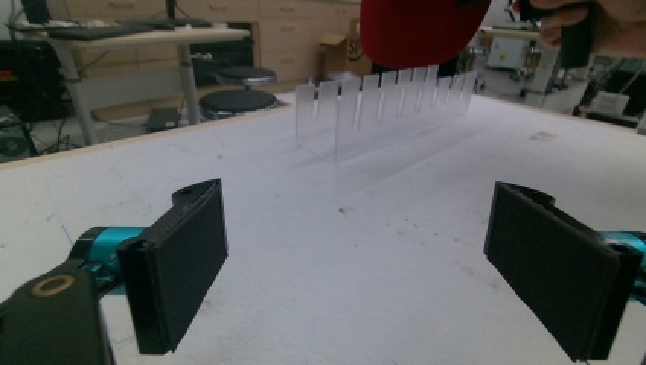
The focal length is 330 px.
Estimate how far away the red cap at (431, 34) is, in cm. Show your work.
True span ≈ 12.6 cm
Edges: (360, 34), (474, 34)
Span in the image = 474 - 360 = 114 px
Distance from the camera = focal length * true span / span in the image = 330 * 12.6 / 114 = 36.5 cm
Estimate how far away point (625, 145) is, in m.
0.454
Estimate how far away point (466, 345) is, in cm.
16.1
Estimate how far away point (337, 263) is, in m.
0.211
